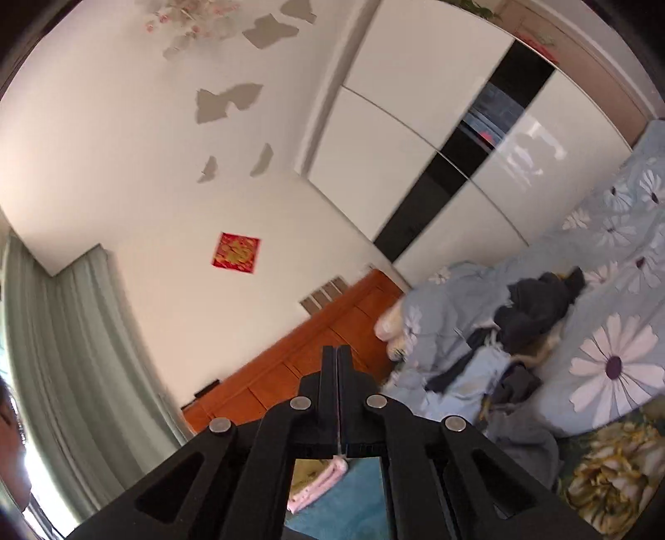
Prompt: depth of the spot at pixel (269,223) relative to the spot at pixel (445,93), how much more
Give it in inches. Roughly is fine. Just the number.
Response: 17

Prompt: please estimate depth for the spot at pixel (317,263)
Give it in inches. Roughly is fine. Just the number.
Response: 36

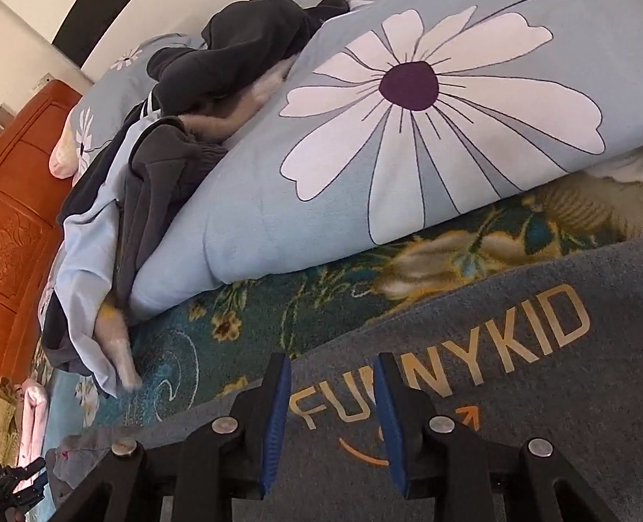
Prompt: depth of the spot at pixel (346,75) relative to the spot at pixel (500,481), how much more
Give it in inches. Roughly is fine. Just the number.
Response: 6

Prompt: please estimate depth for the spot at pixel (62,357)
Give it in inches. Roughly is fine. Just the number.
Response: 12

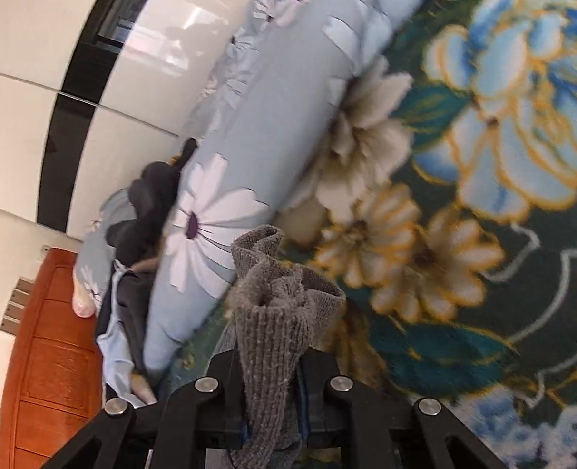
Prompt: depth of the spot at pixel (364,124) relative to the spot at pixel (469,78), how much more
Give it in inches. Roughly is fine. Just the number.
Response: 4

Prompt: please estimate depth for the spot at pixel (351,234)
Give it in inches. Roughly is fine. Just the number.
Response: 9

